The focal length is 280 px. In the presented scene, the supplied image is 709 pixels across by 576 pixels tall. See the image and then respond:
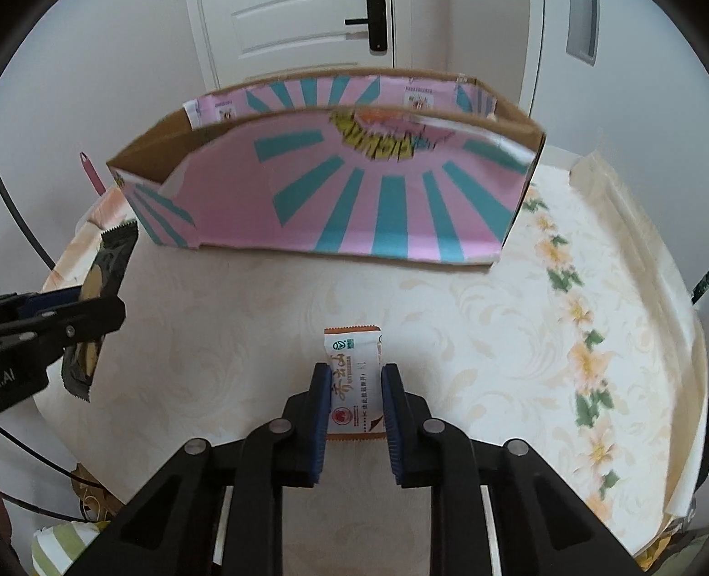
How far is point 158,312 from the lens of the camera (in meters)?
0.174

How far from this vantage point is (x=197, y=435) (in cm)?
11.9

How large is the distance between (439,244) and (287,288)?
0.102m

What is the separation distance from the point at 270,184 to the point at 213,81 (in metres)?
1.244

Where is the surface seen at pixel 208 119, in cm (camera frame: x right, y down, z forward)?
(-17.6, -20.8, 26.1)

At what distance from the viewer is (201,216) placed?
0.182m

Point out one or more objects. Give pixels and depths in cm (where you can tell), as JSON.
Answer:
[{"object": "round table", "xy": [490, 355], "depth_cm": 14.1}, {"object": "black bar", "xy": [103, 282]}, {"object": "box", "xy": [353, 205], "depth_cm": 16.0}, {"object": "black cable", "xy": [25, 229]}]

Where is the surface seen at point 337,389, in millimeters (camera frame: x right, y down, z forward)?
(-7, 42, 110)

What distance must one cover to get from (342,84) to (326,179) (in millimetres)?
169

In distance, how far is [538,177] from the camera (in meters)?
0.261

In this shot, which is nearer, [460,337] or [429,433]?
[429,433]

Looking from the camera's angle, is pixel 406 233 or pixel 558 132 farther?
pixel 558 132

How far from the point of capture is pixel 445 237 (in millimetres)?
167

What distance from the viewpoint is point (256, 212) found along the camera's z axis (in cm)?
17.4

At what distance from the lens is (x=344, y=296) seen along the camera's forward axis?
172 mm

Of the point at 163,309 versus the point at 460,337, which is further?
the point at 163,309

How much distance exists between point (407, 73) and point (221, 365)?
293mm

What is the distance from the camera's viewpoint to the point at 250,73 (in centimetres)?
85.5
